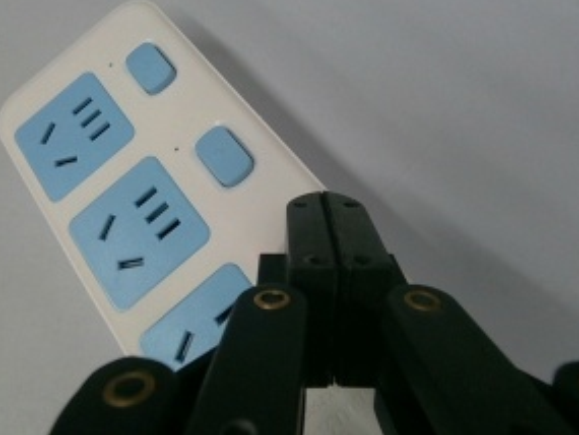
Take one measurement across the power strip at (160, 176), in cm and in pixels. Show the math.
Physical size ≈ 6.9 cm
Edge pixels: (70, 259), (243, 100)
Apparent size = √((243 - 70)² + (259 - 100)²) = 235 px
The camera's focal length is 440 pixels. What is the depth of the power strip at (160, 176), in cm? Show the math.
Distance = focal length · physical size / apparent size = 440 · 6.9 / 235 = 12.9 cm
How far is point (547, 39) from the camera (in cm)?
14.2
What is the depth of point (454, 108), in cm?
14.3
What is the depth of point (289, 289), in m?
0.072
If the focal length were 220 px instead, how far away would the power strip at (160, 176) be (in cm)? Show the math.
Distance = focal length · physical size / apparent size = 220 · 6.9 / 235 = 6.5 cm
